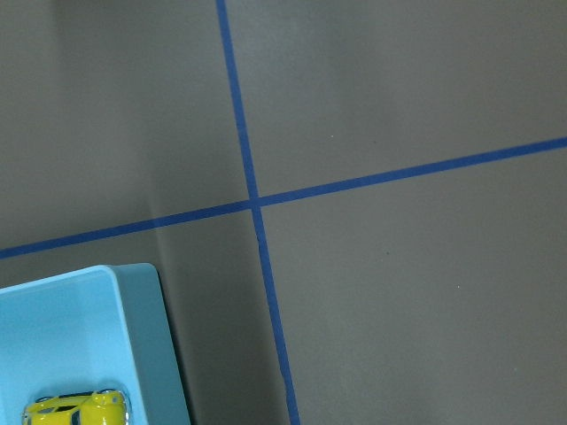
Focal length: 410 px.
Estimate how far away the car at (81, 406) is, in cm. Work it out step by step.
True span ≈ 10.6 cm
Edge pixels: (27, 406), (127, 406)
Span in pixels = 127 − 27 = 100 px
Depth = focal length × true span ÷ span in pixels = 410 × 10.6 ÷ 100 = 43.5 cm
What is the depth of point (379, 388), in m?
0.43
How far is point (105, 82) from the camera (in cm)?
45.6
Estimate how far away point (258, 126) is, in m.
0.44
